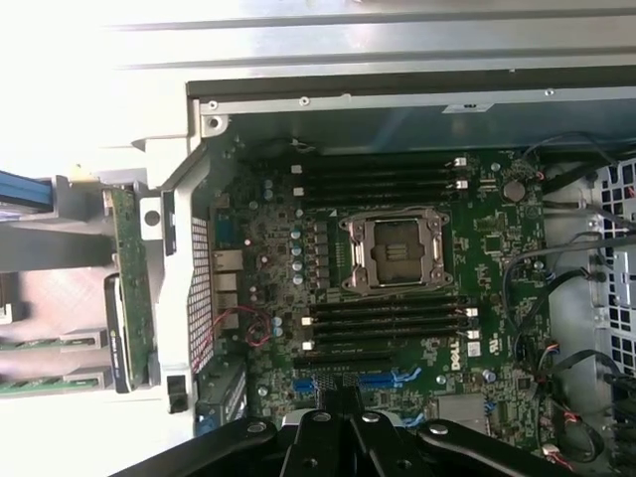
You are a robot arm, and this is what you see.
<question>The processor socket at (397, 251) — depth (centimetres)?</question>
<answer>Roughly 35.9 cm</answer>
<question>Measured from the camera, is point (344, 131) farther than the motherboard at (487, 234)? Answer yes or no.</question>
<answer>No</answer>
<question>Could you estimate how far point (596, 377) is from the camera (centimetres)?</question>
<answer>Roughly 37.2 cm</answer>
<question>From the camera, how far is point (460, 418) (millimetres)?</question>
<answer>Roughly 353 mm</answer>
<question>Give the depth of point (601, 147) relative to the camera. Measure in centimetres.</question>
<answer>Roughly 34.8 cm</answer>
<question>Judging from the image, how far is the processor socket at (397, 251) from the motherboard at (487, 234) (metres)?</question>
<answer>Roughly 0.088 m</answer>
